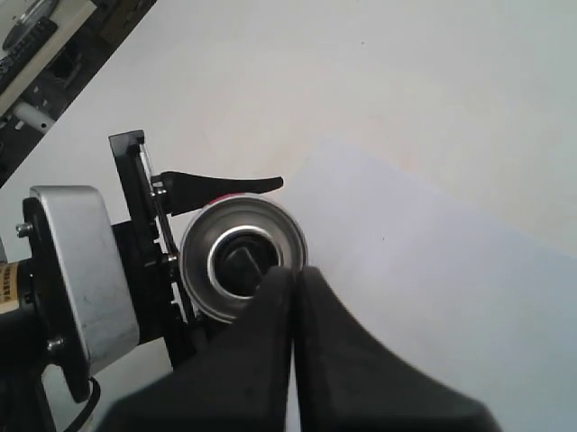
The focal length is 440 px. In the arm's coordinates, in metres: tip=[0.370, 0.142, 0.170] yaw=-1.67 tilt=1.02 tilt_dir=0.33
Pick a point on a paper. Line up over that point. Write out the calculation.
Paper: pixel (471, 301)
Where the gripper would land: (467, 398)
Offset right in the picture ≈ 0.013 m
Offset up in the picture ≈ 0.056 m
Picture right, in the arm's axes = (cos(yaw), sin(yaw)) = (cos(-1.67), sin(-1.67)) = (-0.099, -0.995)
Picture up, in the arm's axes = (-sin(yaw), cos(yaw)) = (0.995, -0.099)
Move = offset right × picture right + offset up × picture up = 0.013 × (-0.099, -0.995) + 0.056 × (0.995, -0.099) = (0.054, -0.018) m
New position = tip + move = (0.370, 0.142) + (0.054, -0.018) = (0.424, 0.124) m
Length of the move = √(0.054² + (-0.018)²) = 0.057 m
Already lined up (within 0.02 m)? 0.057 ≥ 0.02, so no
